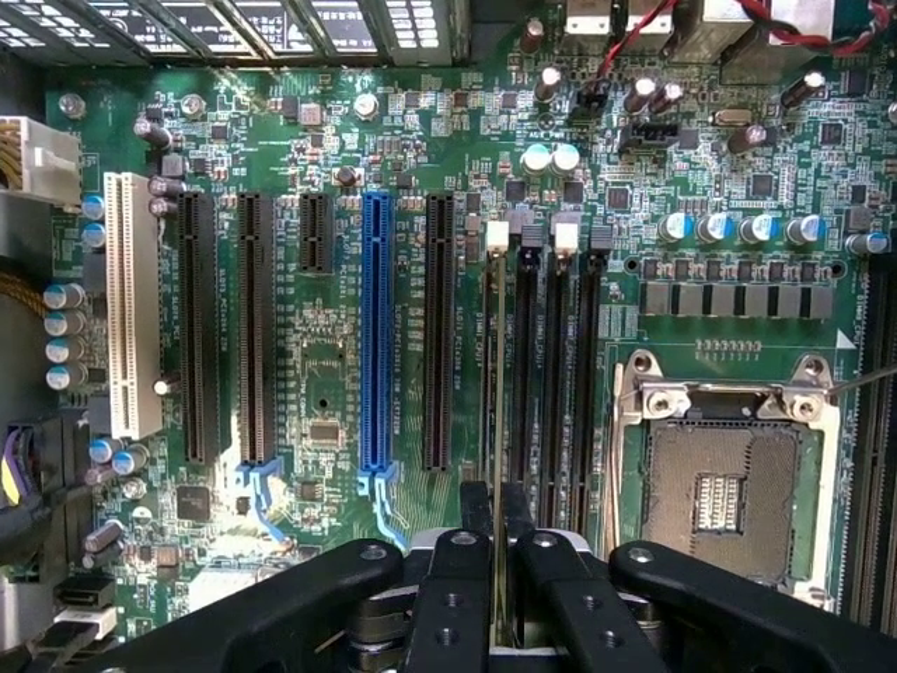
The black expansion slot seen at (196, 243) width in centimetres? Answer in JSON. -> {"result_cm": 1}
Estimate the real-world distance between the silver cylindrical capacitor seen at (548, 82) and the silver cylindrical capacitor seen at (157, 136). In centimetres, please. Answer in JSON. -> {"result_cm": 12}
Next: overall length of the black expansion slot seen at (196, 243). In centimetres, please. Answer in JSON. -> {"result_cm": 9}
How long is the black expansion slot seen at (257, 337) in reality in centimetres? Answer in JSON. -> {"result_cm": 9}
